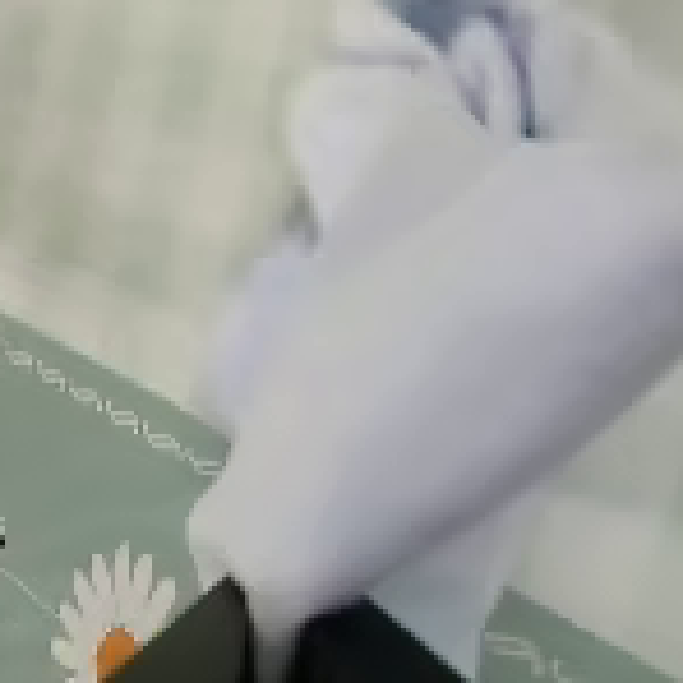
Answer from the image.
Estimate the camera's range to pixel (196,173). Report lengths in inches.
19.9 in

Depth check: which is nearer the camera, pixel (62,297) or pixel (302,214)?
Pixel (302,214)

Looking at this photo, what's the depth of pixel (136,546), in inches?
20.1 in

